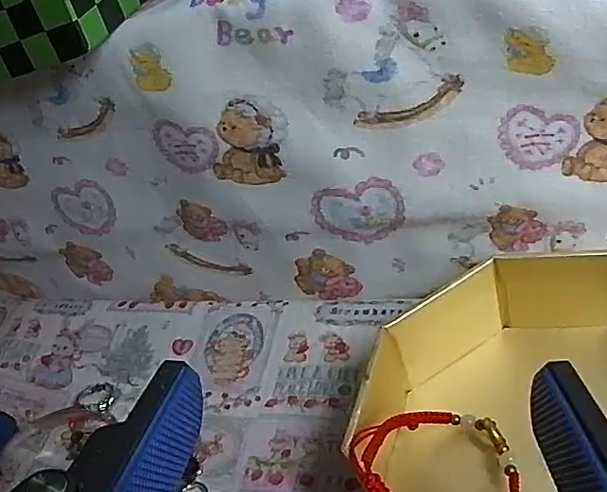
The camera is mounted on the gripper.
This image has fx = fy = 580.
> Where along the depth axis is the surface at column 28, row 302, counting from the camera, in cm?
The camera is separated from the surface at column 28, row 302 by 32.2cm.
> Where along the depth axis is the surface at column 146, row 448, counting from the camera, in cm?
The camera is separated from the surface at column 146, row 448 by 9.2cm.
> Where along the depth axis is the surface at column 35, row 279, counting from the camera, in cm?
The camera is separated from the surface at column 35, row 279 by 31.1cm.
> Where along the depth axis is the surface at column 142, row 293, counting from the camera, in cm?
The camera is separated from the surface at column 142, row 293 by 29.8cm.
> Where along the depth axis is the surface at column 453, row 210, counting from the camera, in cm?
The camera is separated from the surface at column 453, row 210 by 21.3cm.
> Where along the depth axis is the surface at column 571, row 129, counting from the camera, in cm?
The camera is separated from the surface at column 571, row 129 by 18.0cm.
